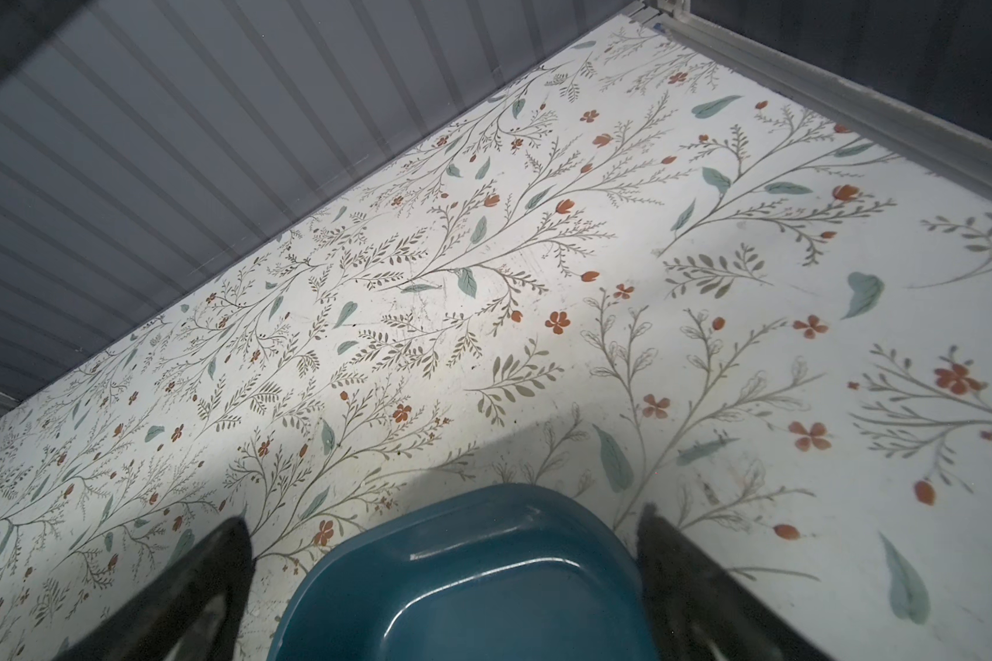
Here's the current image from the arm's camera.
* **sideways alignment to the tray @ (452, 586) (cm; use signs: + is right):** +0.6
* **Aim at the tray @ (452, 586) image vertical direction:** down
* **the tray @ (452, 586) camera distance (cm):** 20.9
